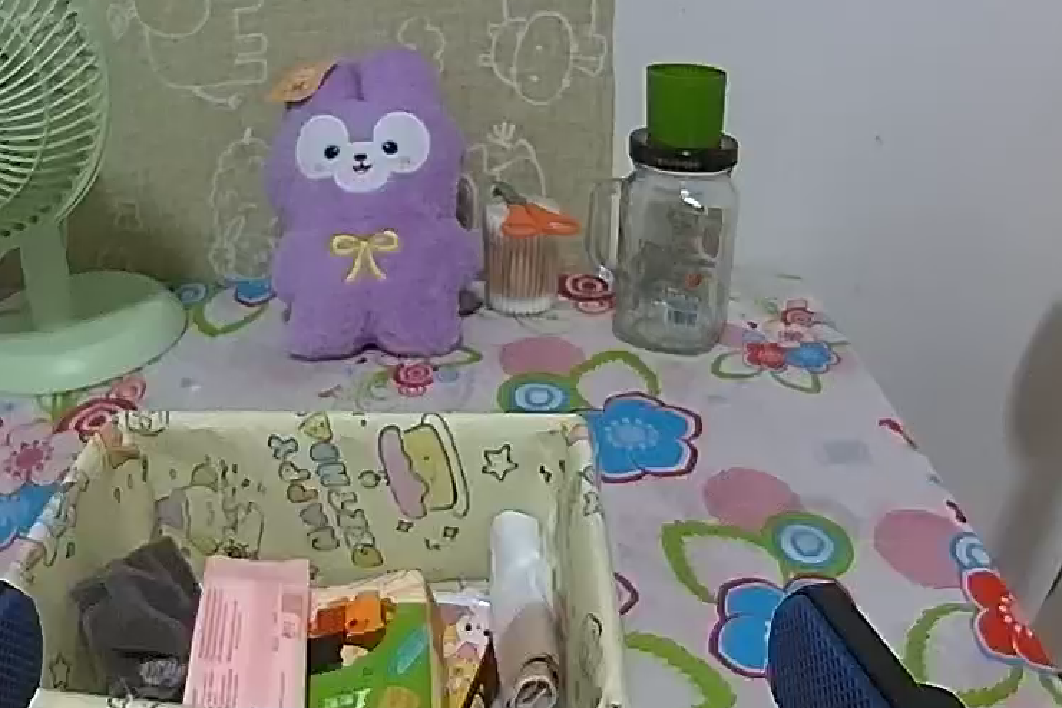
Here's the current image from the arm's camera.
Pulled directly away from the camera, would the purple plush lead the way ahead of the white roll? yes
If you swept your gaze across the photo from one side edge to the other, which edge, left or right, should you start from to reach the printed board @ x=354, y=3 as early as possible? left
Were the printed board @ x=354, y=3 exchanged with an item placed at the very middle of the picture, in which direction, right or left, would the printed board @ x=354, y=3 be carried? right
